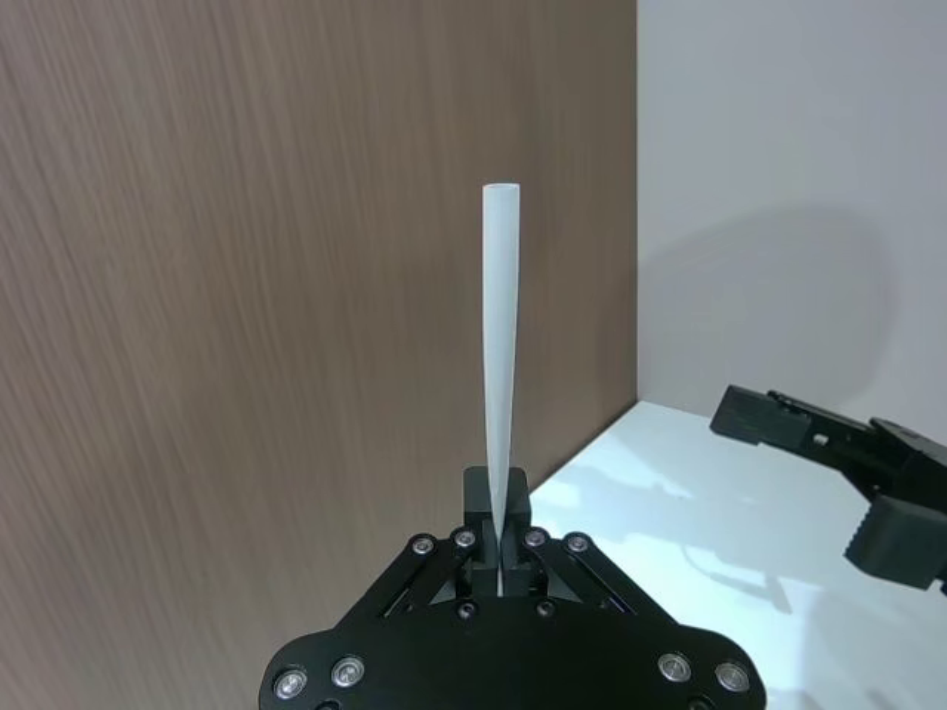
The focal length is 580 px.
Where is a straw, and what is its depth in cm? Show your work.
Pixel: (500, 340)
Opposite edges: (501, 184), (501, 539)
Size in the image = 539 − 184 = 355 px
True size ≈ 8.8 cm
Distance from the camera = focal length × true size ÷ size in the image = 580 × 8.8 ÷ 355 = 14.4 cm
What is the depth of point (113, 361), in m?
0.300
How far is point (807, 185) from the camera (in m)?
0.562
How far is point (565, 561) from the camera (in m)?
0.139
